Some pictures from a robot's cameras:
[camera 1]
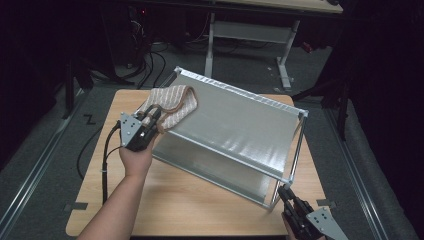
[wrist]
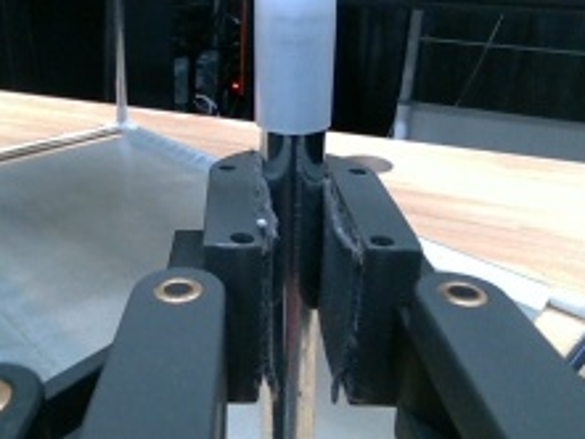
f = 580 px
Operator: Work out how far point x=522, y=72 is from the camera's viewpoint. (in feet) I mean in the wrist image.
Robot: 6.0
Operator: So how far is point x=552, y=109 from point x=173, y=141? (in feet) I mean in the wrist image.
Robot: 5.3
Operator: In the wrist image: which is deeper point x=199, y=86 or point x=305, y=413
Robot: point x=199, y=86
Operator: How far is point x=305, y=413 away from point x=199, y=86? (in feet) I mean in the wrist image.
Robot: 6.7
